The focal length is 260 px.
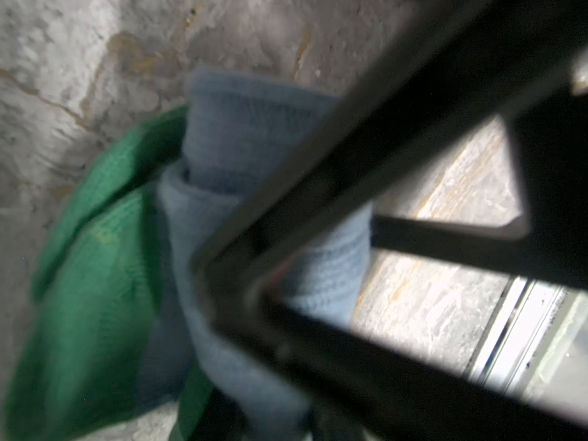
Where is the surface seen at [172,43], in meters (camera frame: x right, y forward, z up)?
(-0.030, 0.060, 0.041)

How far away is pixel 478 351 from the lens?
0.172 m

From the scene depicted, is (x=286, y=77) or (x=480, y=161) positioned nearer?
(x=286, y=77)

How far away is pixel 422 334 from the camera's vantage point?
144mm

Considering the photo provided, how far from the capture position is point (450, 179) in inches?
4.36

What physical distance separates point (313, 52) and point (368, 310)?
9.9cm

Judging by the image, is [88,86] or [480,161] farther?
[480,161]

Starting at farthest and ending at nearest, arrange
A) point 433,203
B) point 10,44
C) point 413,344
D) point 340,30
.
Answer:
1. point 413,344
2. point 433,203
3. point 340,30
4. point 10,44

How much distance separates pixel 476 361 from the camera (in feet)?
0.572

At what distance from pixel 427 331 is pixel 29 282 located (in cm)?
16.4

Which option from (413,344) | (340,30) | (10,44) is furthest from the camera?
(413,344)

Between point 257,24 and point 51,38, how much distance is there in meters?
0.047

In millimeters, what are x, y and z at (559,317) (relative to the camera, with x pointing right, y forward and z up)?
(173, 187, -59)

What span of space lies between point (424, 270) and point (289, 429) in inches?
3.55

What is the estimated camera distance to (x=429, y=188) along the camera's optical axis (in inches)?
4.27

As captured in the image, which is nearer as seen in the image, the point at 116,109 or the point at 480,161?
the point at 116,109

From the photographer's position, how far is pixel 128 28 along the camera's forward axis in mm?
56

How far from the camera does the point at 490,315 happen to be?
0.162 metres

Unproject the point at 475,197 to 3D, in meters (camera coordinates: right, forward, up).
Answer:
(0.080, 0.121, 0.010)

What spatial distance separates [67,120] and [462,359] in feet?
0.706

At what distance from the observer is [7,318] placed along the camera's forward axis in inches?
2.72

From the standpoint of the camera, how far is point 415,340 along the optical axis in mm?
143

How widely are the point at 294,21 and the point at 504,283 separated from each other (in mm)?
166
